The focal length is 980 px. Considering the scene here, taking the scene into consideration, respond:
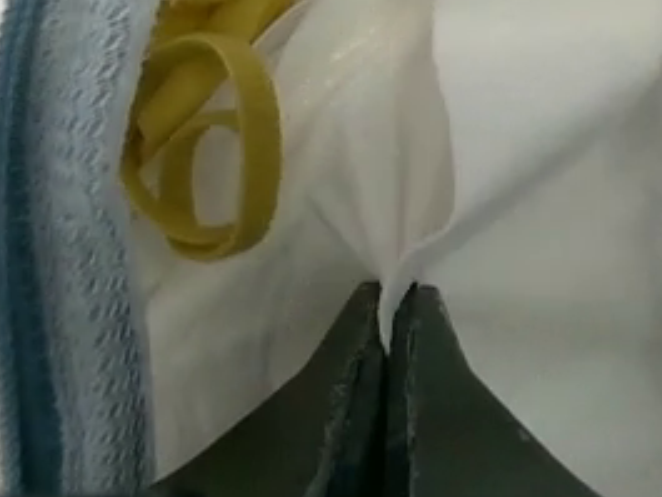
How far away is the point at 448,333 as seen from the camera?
12.7 centimetres

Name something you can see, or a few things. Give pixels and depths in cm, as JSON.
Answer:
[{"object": "bra", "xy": [525, 41], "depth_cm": 14.8}, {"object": "yellow strap", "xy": [213, 111], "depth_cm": 13.9}]

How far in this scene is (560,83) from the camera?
0.491ft

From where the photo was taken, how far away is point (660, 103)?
0.163m

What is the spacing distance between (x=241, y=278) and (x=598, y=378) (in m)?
0.075

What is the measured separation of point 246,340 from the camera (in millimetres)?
154

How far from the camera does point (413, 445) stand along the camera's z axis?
90 mm

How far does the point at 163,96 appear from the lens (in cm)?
13.8

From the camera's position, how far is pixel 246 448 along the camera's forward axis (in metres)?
0.092

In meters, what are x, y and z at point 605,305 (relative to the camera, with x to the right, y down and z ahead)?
(0.052, 0.011, 0.182)

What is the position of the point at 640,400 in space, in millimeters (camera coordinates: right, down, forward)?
(59, 29, 184)

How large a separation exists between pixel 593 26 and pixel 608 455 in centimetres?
8.4

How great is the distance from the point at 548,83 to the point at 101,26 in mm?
68

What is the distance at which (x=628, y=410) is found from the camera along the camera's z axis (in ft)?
0.606
